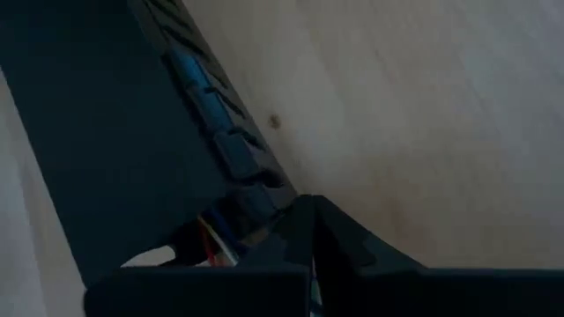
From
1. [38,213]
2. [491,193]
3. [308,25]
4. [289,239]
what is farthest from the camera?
[38,213]

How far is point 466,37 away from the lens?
0.100 meters

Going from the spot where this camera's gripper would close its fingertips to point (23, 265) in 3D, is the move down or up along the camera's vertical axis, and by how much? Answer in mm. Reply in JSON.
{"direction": "down", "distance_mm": 37}

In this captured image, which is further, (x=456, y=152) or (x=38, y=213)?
(x=38, y=213)

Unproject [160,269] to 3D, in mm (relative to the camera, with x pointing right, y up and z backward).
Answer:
(-16, -14, -36)

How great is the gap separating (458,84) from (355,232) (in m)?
0.066

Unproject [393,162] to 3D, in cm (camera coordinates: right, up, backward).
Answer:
(4.0, -0.1, -10.2)

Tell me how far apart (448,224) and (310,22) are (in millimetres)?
93

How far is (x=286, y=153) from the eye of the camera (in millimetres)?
114

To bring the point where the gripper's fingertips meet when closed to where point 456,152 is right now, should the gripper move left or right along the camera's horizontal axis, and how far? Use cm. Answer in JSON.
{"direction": "right", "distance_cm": 4.9}

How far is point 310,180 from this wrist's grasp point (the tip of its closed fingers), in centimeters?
1.0

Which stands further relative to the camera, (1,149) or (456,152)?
(1,149)

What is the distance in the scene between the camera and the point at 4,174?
0.531 feet

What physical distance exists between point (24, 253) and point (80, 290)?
0.044 meters

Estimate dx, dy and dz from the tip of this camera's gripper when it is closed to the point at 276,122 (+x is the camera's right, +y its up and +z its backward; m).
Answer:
(-0.013, 0.034, -0.008)

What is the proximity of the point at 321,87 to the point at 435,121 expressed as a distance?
44 millimetres

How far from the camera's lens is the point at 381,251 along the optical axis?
0.065 metres

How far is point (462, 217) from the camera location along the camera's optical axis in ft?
0.306

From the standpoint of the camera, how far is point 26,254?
0.490 ft

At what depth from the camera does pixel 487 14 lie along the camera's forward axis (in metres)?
0.099

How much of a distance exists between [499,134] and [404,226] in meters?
0.043

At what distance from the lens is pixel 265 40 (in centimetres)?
12.4

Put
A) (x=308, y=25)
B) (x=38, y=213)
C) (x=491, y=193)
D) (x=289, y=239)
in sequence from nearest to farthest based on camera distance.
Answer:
(x=289, y=239)
(x=491, y=193)
(x=308, y=25)
(x=38, y=213)

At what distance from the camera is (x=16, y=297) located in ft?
0.484

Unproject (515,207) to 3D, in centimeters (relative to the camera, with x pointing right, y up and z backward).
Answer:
(7.4, -1.5, -8.9)

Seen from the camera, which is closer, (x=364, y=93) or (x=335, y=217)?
(x=335, y=217)

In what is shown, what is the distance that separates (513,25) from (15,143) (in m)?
0.245
